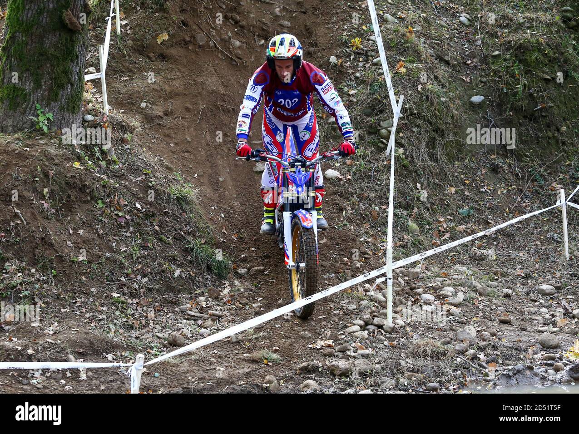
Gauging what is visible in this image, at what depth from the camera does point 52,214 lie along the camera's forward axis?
1136cm

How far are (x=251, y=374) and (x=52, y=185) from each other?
361 cm

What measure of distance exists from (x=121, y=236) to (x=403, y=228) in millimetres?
4907

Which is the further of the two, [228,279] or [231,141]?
[231,141]

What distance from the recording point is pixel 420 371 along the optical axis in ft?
30.4

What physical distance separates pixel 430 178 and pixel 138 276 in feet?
21.9

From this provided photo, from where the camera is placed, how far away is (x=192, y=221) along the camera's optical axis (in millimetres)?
13756

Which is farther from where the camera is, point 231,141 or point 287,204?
point 231,141

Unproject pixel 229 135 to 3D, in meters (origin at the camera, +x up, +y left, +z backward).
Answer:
(1.32, 0.98, -17.84)

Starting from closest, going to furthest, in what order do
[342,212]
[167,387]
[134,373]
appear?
[134,373]
[167,387]
[342,212]

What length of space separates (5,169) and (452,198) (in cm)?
788

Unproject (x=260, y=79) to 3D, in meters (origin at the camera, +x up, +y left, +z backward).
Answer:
(1.50, 0.31, -11.93)

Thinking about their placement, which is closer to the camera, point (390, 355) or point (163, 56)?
point (390, 355)

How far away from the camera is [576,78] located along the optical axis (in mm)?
19289

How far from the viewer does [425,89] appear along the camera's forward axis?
711 inches

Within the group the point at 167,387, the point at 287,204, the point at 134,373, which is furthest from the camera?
the point at 287,204

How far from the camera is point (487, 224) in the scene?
1632cm

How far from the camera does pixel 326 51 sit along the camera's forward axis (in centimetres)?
1947

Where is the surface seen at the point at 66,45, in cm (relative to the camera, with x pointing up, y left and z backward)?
(190, 246, -1210)

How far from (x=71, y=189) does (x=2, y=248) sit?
59.9 inches

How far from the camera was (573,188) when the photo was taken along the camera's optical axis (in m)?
17.9

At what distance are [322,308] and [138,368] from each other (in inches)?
183

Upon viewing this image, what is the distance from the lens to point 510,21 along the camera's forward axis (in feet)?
67.2
